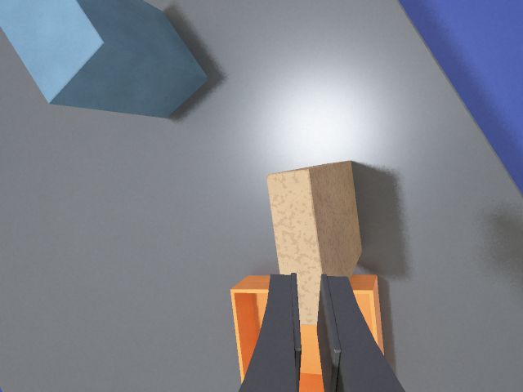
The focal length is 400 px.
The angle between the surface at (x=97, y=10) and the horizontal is 90 deg.
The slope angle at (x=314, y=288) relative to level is 0 deg.
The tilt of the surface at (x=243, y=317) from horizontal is 90 deg.
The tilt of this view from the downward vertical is 21 deg.
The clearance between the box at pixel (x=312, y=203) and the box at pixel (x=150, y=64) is 6.8 inches.
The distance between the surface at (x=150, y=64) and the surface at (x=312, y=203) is 9.0 inches.
